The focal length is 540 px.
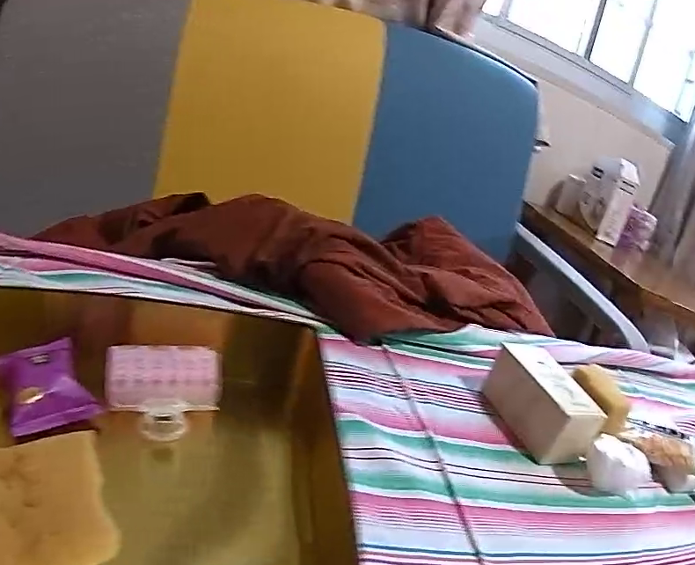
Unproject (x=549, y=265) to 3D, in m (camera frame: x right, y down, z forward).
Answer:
(0.409, -0.052, 1.055)

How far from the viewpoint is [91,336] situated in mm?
326

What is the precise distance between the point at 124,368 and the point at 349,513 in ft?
0.530

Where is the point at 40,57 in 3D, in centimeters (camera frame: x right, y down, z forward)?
(-54.7, -46.9, 85.1)

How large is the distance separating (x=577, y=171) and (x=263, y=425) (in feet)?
4.822

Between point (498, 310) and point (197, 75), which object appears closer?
point (498, 310)

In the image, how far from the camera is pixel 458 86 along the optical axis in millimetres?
1074

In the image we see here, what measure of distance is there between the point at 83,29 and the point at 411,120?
653mm

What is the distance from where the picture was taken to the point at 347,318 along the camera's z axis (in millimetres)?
459

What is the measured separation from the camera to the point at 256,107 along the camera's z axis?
96.6cm

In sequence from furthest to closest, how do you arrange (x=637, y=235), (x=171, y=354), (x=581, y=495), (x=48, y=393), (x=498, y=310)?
(x=637, y=235)
(x=498, y=310)
(x=581, y=495)
(x=171, y=354)
(x=48, y=393)

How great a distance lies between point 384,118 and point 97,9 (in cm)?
59.4

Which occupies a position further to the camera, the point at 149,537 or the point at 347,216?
the point at 347,216

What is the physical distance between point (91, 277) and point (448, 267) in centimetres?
51.0

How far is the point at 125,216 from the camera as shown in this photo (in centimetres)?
68.2

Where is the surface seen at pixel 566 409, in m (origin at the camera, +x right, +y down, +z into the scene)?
(0.167, 0.086, 0.375)

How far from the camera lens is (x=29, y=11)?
2.742ft

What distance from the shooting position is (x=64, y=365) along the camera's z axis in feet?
0.933

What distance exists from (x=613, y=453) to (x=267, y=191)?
31.15 inches

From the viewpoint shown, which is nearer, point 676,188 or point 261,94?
point 261,94

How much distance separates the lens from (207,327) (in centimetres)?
34.0

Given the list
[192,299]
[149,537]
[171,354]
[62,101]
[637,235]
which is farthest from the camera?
[637,235]

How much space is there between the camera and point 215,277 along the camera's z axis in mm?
506
